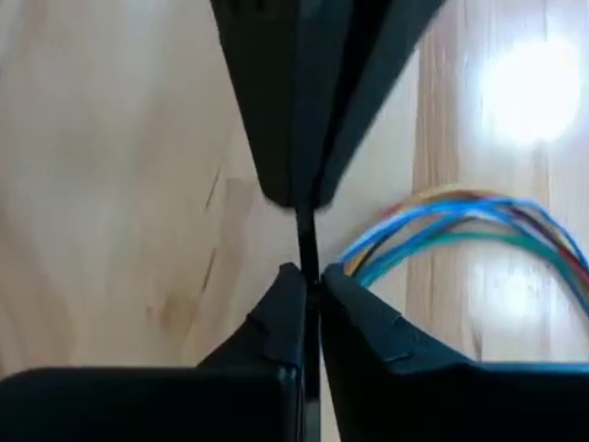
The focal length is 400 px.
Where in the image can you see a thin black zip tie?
[304, 246]

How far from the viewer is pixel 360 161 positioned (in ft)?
0.572

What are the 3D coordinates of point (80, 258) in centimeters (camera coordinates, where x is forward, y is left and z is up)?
(13.1, 7.2, -1.3)

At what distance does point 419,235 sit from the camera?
0.599ft

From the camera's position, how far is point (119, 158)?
13.7 cm

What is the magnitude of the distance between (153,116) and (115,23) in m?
0.035

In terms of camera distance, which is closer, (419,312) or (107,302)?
(107,302)

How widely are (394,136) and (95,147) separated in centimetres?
12.3

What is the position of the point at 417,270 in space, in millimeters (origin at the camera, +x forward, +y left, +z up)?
(181, -55, -22)

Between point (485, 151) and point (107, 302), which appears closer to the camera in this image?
point (107, 302)

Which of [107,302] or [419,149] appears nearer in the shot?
[107,302]

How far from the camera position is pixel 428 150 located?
7.35 inches

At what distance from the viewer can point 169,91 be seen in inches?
5.71

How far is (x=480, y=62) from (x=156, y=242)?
0.584 ft

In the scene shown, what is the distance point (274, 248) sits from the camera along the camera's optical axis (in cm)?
15.6

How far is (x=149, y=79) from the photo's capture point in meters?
0.143

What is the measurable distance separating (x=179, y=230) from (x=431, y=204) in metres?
0.113

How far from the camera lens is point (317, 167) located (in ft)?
0.237
